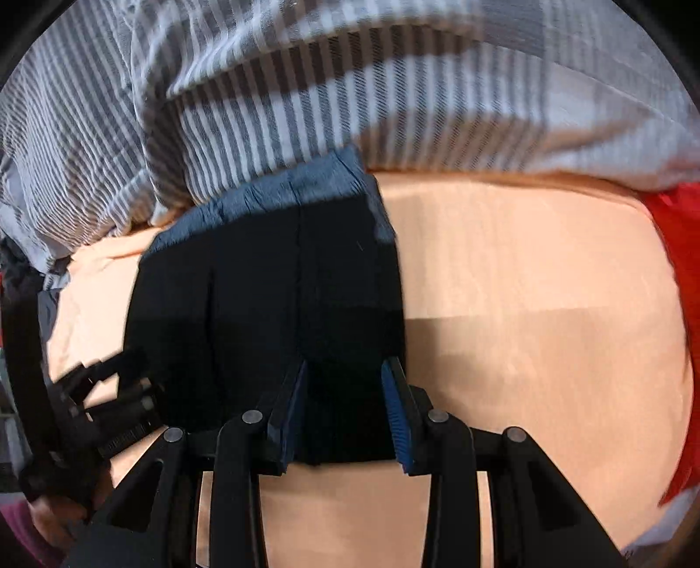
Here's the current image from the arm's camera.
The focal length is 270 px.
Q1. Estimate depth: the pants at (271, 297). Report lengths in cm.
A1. 14.4

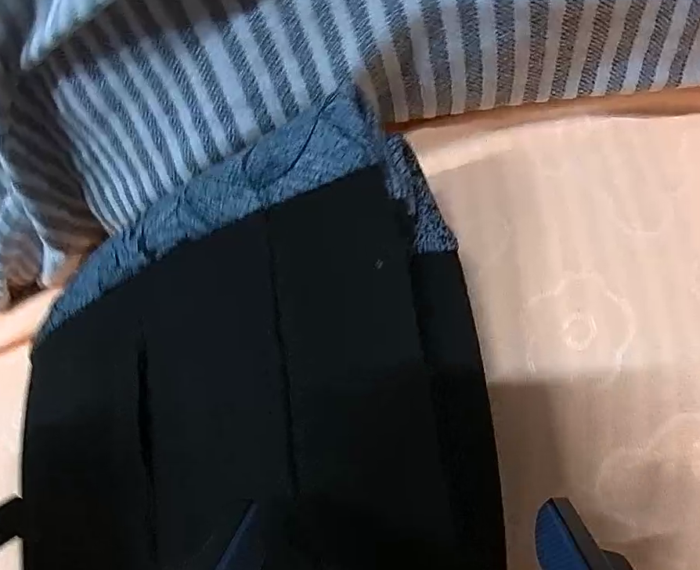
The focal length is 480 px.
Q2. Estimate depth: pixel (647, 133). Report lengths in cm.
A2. 17.3

